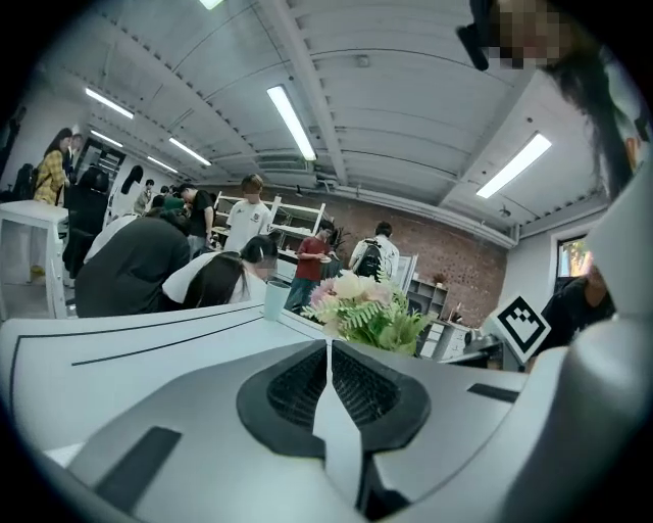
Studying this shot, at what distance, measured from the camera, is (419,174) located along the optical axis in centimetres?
204.3

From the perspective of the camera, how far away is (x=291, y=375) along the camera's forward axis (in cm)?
7.4

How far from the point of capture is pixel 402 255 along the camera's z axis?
6.323ft

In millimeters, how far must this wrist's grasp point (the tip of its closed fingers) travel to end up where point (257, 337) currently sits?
359

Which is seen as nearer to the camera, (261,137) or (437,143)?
(437,143)

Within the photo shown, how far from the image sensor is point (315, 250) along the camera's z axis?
6.605 feet

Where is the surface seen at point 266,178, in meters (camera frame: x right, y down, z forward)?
(-1.455, -2.034, 3.288)

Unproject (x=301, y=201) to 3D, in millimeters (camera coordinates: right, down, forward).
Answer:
(-576, -1355, 3244)

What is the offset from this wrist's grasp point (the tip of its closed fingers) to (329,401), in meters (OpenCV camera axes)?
(-0.005, 0.203, 0.119)

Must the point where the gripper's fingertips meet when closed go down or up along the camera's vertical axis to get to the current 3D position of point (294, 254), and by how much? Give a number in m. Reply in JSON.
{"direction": "up", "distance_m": 0.189}

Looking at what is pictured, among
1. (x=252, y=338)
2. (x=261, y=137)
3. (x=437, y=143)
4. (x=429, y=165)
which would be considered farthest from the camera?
(x=261, y=137)

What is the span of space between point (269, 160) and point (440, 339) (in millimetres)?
4516

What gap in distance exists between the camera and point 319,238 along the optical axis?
6.785 ft

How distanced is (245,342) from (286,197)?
3562 millimetres

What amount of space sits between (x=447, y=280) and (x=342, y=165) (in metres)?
2.792

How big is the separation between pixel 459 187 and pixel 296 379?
109.63 inches

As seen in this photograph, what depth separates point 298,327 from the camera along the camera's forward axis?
51.5 centimetres

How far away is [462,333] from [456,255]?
140.1 centimetres

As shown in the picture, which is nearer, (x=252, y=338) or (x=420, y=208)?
(x=252, y=338)

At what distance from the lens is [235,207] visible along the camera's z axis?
4.931 feet

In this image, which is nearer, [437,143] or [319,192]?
[437,143]

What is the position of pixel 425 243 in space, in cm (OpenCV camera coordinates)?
(181.8, -36.2, 257.2)

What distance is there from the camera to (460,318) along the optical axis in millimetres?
2198

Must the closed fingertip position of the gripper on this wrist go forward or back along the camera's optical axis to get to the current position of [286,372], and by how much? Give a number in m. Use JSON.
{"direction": "back", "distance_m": 0.037}

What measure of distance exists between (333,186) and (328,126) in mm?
1220

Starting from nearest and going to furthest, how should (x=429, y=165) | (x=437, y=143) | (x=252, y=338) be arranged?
(x=252, y=338)
(x=437, y=143)
(x=429, y=165)

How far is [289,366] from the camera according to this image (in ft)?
0.242
